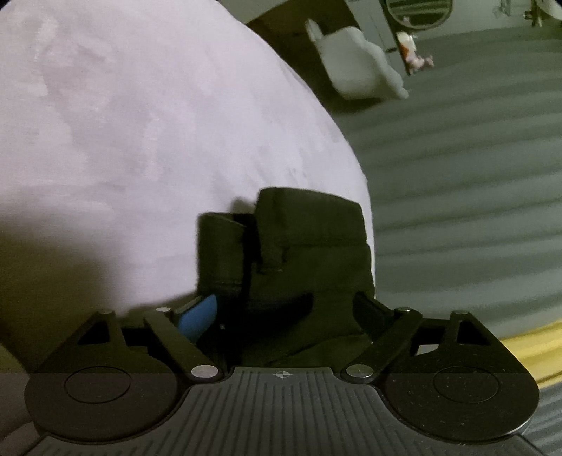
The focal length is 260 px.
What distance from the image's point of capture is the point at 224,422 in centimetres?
4.4

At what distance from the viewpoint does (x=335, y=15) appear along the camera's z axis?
0.828 m

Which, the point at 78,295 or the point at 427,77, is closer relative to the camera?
the point at 78,295

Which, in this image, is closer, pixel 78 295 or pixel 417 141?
pixel 78 295

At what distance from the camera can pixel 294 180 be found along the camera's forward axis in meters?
0.275

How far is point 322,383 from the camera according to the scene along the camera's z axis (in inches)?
2.26

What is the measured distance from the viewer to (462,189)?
3.141 ft

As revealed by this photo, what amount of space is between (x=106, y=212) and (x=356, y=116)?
143.2cm

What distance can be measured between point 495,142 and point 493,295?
2.291 feet

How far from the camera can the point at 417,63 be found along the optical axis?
1145mm

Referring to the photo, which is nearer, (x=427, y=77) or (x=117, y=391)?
(x=117, y=391)

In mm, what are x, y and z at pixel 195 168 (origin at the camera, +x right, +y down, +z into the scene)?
(-57, -42, 165)

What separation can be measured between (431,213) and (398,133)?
1.436 feet

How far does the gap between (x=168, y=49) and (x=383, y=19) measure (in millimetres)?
1195

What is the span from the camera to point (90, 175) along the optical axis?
10.1 centimetres

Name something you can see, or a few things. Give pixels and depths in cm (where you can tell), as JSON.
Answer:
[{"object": "lilac bed", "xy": [139, 139], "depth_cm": 12.9}, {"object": "pants", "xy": [308, 237]}]

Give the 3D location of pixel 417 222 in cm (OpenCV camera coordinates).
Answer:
(58.7, -3.9, 105.1)

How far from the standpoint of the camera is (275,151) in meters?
0.253
